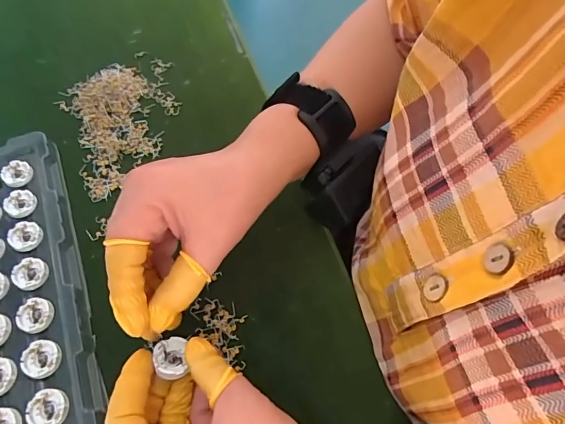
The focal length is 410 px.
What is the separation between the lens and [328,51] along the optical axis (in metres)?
0.31

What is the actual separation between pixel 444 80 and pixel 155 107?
25.9 cm

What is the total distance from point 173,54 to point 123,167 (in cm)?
14.1

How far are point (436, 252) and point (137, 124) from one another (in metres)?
0.28

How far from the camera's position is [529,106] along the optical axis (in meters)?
0.17

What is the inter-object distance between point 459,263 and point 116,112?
0.31 m

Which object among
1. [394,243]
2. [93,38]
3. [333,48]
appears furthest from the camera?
[93,38]

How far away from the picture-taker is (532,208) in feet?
0.55

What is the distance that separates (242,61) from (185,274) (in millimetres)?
273

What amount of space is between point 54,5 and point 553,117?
0.64 m

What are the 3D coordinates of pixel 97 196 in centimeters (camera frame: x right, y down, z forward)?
(-15.2, -1.3, 32.7)

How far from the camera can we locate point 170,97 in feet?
1.26

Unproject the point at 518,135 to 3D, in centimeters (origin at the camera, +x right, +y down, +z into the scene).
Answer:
(9.7, -3.1, 17.8)

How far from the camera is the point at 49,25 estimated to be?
22.77 inches

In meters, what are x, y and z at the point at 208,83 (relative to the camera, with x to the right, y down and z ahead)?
(-0.074, -0.126, 0.402)

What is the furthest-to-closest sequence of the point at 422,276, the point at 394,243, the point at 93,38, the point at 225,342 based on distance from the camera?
the point at 93,38 > the point at 225,342 > the point at 394,243 > the point at 422,276

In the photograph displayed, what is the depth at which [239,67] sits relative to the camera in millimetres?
412

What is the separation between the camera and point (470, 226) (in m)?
0.19

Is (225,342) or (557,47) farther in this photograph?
(225,342)

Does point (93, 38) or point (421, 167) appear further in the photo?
point (93, 38)

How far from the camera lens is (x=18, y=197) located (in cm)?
31.4

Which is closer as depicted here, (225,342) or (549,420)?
(549,420)

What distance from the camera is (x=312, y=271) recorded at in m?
0.31
